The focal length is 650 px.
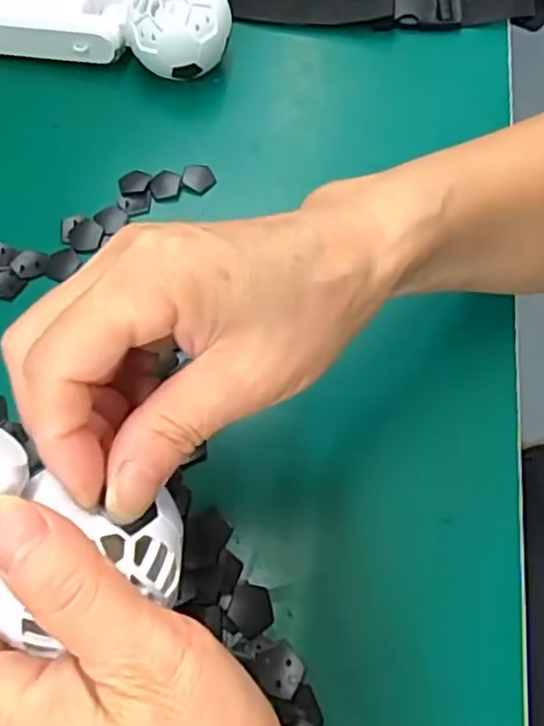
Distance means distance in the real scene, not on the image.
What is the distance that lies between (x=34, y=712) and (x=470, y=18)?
443 millimetres

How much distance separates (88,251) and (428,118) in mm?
227

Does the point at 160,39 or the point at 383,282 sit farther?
the point at 160,39

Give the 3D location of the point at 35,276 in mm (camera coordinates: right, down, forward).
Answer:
(-127, -47, 333)

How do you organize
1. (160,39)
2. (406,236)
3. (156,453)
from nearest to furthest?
(156,453)
(406,236)
(160,39)

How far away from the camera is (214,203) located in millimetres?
355

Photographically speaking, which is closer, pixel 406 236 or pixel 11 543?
pixel 11 543

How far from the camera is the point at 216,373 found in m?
0.185

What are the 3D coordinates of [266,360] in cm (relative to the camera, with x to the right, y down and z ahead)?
(-0.2, -0.2, 18.5)

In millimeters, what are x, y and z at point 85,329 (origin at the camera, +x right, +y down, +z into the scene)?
(-49, -9, 165)

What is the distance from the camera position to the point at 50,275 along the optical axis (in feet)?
1.097

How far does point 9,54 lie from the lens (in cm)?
39.0

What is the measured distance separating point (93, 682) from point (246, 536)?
120 millimetres

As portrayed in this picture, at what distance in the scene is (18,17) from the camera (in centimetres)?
36.8

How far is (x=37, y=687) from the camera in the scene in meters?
0.170

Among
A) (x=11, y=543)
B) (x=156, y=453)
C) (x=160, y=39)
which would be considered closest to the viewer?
(x=11, y=543)

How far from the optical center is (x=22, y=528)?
16.9 cm

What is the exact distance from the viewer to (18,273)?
0.331 meters

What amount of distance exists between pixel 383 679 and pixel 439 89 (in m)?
0.331

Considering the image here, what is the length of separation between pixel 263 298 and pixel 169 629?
0.090 m

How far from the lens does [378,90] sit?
0.399 metres

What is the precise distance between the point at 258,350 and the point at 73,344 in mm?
51
